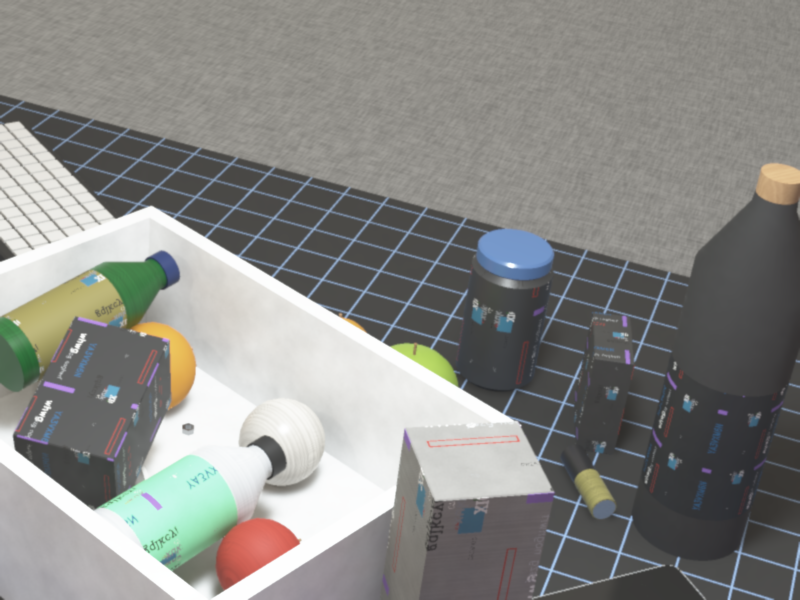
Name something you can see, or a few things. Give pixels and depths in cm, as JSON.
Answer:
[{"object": "box", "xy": [97, 410], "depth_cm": 106.7}]

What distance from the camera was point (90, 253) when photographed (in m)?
1.251

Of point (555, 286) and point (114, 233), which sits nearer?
point (114, 233)

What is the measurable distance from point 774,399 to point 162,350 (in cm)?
44.3

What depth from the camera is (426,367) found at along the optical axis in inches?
48.29

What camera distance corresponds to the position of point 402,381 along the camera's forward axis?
1.142 m

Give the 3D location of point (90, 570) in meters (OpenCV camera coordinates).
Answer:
(-0.194, 0.169, 0.963)

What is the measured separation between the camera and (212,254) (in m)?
1.246

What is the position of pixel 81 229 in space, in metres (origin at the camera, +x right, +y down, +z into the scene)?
(-0.304, -0.067, 1.464)

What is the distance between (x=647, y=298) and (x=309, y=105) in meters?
1.903

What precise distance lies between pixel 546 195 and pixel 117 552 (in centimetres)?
222.3

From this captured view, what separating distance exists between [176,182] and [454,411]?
23.14 inches

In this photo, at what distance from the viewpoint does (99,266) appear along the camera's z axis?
121.5cm

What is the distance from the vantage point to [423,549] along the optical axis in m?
0.921

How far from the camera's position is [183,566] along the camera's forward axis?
110.1 cm

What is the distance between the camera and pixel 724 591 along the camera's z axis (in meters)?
1.149

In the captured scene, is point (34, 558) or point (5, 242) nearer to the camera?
point (34, 558)

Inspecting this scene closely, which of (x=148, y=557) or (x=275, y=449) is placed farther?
(x=275, y=449)
